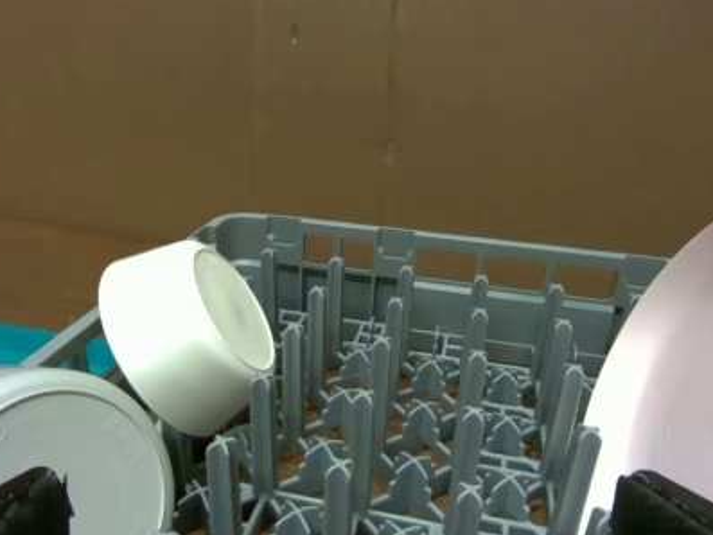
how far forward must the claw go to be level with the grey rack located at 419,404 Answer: 0.24m
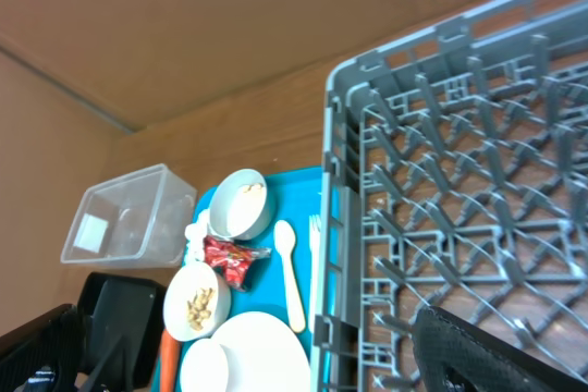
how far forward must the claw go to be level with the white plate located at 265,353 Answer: 0.27m
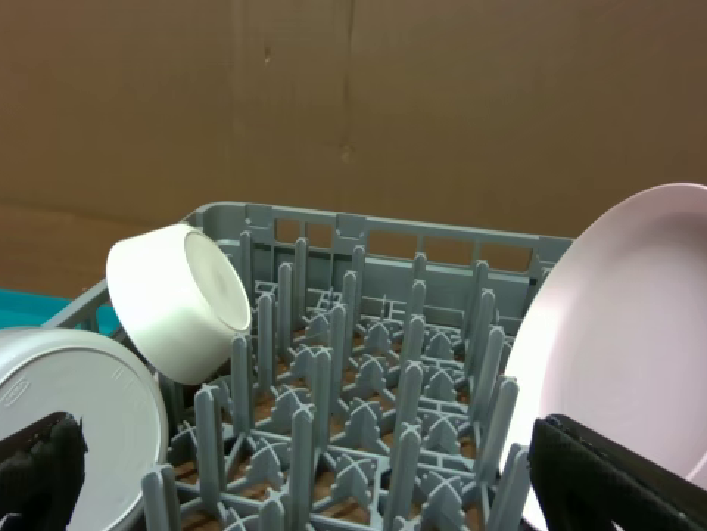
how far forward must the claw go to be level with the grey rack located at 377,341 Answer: 0.28m
